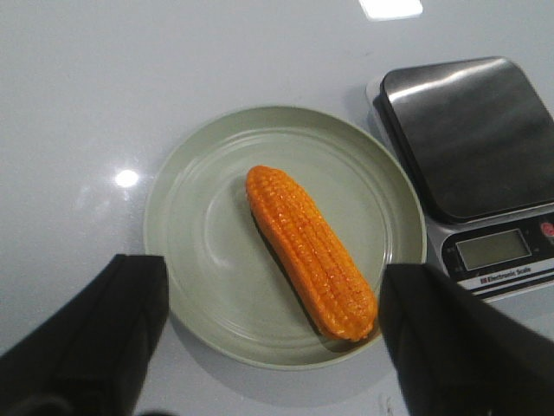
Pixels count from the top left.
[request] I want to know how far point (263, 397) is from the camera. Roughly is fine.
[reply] 27 centimetres
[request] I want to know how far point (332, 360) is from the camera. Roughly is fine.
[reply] 26 centimetres
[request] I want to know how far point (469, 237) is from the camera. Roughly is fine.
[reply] 31 centimetres
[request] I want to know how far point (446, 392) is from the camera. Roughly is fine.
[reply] 7 centimetres
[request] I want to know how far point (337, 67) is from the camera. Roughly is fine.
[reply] 40 centimetres
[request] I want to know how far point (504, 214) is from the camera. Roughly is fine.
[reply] 32 centimetres
